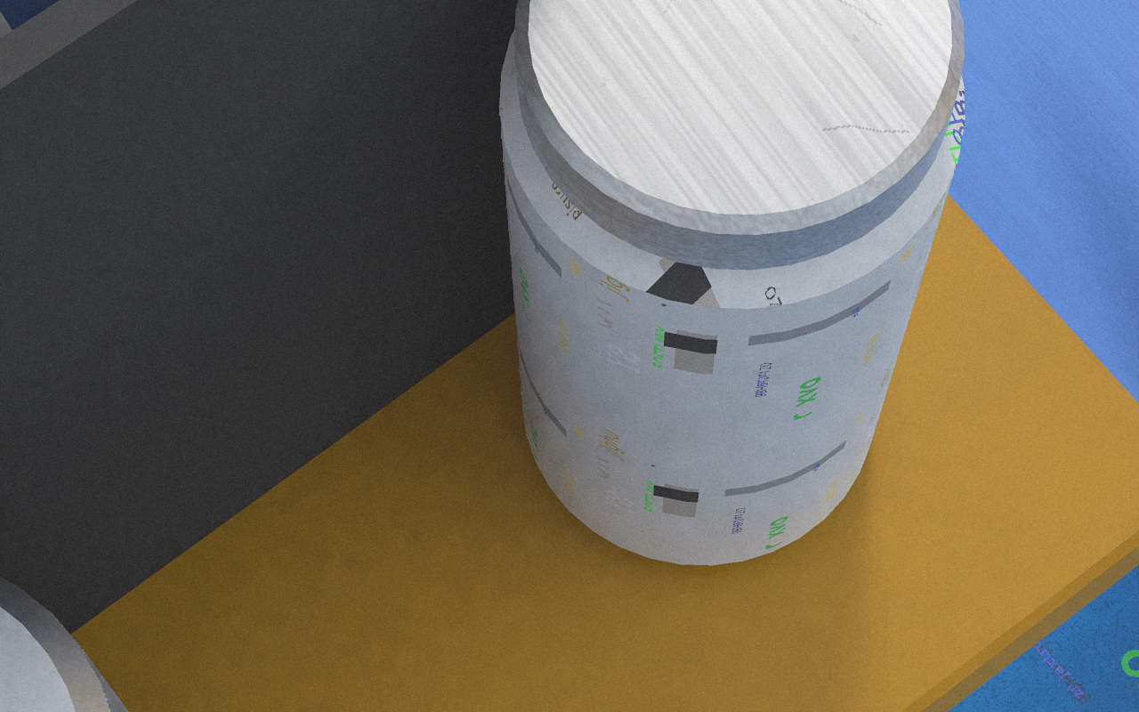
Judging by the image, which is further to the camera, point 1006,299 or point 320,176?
point 1006,299

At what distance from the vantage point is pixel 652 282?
0.326 metres

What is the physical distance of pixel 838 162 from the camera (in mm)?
312

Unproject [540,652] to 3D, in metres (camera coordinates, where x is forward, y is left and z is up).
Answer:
(0.433, 0.005, -0.055)

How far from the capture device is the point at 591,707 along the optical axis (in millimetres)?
429

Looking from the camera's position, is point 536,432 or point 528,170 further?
point 536,432

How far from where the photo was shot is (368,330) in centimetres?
41.9

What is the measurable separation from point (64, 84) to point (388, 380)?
0.513 ft

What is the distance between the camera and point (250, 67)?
321 mm

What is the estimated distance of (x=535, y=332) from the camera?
377mm

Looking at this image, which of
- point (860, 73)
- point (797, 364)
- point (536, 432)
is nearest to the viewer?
point (860, 73)

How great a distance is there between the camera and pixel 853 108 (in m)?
0.315

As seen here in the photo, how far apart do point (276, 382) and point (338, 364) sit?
16mm

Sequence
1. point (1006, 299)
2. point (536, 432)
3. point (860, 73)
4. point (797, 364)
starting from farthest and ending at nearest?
point (1006, 299)
point (536, 432)
point (797, 364)
point (860, 73)

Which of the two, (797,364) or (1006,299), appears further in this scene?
(1006,299)

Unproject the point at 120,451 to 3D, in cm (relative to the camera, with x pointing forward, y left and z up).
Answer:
(38.8, 7.5, -1.6)

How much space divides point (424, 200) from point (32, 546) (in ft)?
0.291

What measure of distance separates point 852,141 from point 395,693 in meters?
0.164

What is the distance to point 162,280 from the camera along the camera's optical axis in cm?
35.2

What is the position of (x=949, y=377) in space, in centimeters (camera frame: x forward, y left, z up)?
(45.3, -7.4, -0.4)

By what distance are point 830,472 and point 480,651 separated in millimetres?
75

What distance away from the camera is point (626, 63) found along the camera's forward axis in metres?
0.318

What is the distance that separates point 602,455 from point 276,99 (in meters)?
0.095
